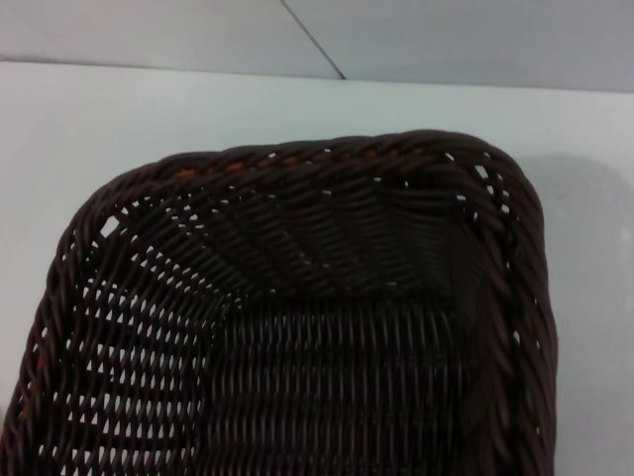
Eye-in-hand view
Find the depth of the spot at pixel (400,124). -> about 35.6 cm
Where along the depth axis is the spot at pixel (600,182), counting from the camera? -> about 29.8 cm
camera to the spot at pixel (597,206) distance pls -> about 29.5 cm
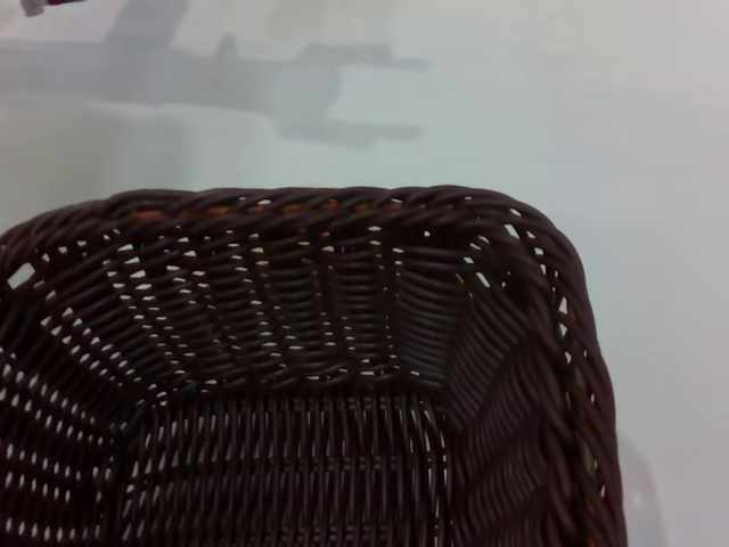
Find the depth of the spot at pixel (671,423). -> about 31.8 cm
Where along the depth axis is the spot at pixel (103,114), counting from the camera? -> about 44.7 cm
camera to the spot at pixel (235,176) distance pls -> about 41.9 cm
